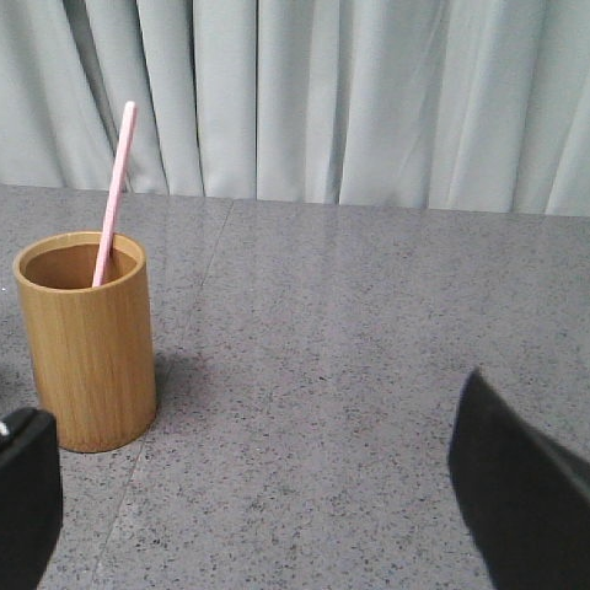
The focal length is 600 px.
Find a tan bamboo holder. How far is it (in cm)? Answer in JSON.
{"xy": [89, 332], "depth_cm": 36.8}
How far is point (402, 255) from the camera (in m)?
0.671
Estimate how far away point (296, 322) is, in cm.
55.6
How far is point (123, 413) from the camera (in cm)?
40.9
